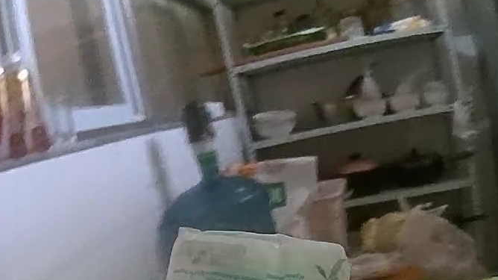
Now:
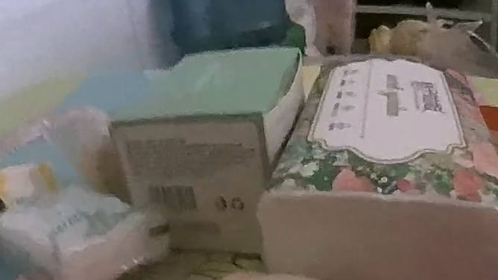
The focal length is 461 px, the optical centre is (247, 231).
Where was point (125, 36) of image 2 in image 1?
[141, 271]
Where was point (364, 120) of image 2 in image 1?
out of view
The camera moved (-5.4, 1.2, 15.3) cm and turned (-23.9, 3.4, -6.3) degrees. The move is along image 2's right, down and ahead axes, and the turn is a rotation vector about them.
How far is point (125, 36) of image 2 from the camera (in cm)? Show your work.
Same point in image 1: (141, 271)
Lens distortion: too large to triangulate
Depth ≈ 77.5 cm
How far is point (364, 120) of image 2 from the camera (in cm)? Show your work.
Same point in image 1: out of view, so can't triangulate
Depth ≈ 16.3 cm
